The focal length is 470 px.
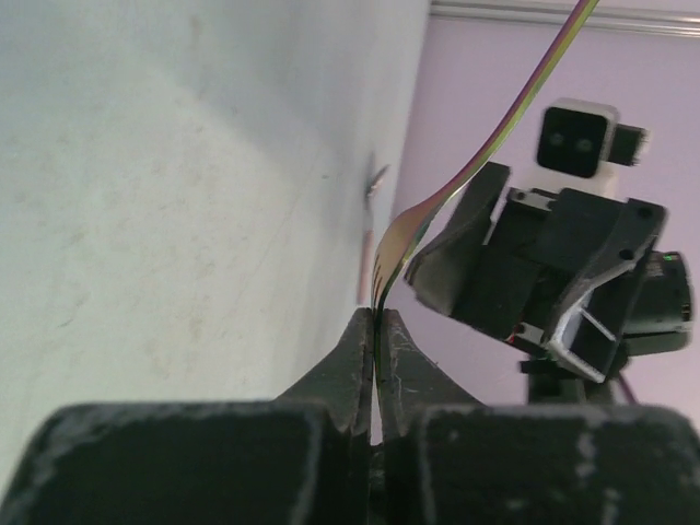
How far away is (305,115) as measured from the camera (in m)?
0.408

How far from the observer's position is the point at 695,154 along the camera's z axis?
0.745 meters

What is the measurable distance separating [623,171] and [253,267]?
70.0cm

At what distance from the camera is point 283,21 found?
1.126ft

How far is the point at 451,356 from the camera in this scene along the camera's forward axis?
833 millimetres

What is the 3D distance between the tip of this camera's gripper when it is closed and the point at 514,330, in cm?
14.4

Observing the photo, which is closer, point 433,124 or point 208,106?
point 208,106

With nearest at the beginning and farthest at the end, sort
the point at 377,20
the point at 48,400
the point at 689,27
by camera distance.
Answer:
the point at 48,400 → the point at 377,20 → the point at 689,27

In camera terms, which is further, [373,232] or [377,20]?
[373,232]

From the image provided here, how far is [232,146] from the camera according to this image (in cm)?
30.7

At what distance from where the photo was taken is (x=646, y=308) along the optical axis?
0.970 ft

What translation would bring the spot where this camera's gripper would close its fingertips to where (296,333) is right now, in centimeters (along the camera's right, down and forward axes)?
(-6.3, 5.3, 33.3)

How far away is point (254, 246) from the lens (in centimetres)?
36.0

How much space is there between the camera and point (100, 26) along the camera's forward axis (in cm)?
19.7

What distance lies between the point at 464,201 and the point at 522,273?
5.5 cm

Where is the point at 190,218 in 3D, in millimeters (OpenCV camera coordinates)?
(-91, -25, 278)

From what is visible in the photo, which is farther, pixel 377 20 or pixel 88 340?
pixel 377 20

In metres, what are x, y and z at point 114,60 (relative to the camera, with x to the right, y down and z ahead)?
(-0.100, -0.086, 0.207)

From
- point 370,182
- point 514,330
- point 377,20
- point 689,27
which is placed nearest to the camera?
point 514,330

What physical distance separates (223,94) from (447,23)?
2.406 feet

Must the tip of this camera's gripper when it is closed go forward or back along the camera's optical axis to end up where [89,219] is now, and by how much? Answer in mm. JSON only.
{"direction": "forward", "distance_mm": 60}

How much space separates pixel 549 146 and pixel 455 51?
0.663 metres

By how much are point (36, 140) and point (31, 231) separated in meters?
0.034

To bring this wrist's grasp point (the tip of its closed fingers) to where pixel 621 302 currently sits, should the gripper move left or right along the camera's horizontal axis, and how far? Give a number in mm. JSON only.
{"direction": "right", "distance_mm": 133}

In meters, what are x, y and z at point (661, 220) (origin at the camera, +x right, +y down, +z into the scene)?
(0.164, -0.022, 0.235)

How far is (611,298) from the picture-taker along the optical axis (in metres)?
0.236

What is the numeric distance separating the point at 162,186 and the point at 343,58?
0.293m
